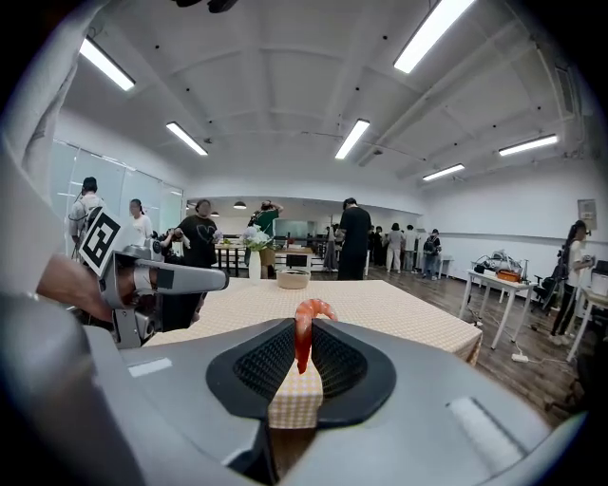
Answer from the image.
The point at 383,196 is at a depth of 4.22 m.
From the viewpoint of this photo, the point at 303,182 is 3.92 m away.
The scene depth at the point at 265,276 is 2.76 m.
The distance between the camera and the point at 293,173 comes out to 3.87 m.
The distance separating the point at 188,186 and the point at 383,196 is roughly 6.15 m.
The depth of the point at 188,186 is 3.50 m.
